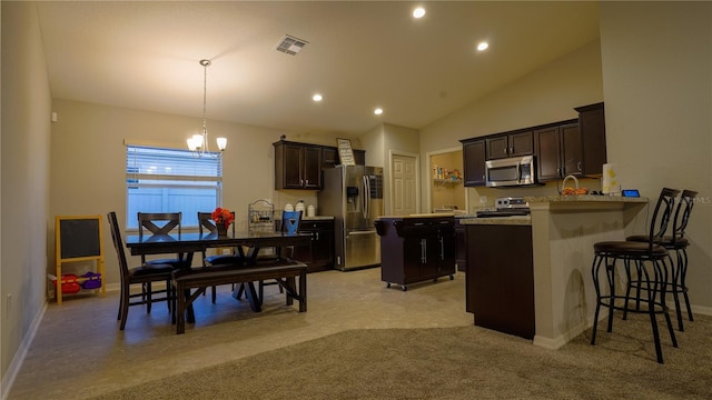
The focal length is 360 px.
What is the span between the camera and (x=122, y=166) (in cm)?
482

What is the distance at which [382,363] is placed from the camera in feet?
7.23

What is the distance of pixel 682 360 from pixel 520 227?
1.17 m

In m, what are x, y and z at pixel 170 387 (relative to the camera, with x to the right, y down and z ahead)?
(-1.01, 1.02, 1.96)

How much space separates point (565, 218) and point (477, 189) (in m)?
3.55

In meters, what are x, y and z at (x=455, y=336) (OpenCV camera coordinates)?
(0.74, 1.01, 2.67)

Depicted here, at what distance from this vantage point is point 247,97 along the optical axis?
16.3 ft

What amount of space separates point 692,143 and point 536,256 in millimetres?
2093

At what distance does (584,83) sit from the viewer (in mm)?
4828

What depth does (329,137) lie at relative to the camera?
6.74 metres

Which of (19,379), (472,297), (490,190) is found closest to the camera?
(19,379)

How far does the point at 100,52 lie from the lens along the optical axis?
363cm

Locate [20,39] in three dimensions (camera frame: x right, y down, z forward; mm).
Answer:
(-2250, -1078, 2412)

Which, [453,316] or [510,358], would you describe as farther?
[453,316]

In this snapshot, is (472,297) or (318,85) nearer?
(472,297)

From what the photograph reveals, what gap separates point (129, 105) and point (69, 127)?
2.40ft

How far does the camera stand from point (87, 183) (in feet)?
15.0

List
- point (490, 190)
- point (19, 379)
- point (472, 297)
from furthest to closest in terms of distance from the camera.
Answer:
1. point (490, 190)
2. point (472, 297)
3. point (19, 379)

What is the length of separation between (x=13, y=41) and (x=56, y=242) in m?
2.78

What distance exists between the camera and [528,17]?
4109 mm

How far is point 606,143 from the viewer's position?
3.71 metres

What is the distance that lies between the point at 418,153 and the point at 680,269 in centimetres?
441

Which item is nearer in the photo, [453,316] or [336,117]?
[453,316]
